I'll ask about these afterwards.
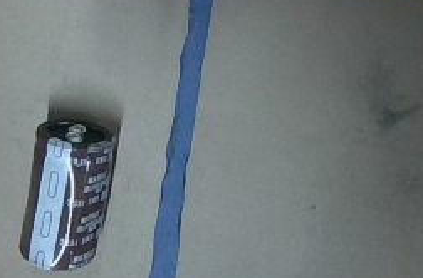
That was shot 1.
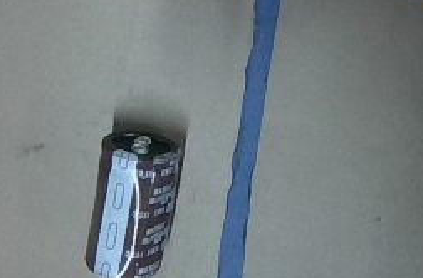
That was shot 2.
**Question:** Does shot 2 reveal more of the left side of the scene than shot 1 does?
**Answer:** yes

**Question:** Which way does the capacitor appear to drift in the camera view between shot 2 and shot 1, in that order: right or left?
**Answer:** left

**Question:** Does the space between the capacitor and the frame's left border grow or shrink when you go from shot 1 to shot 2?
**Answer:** grow

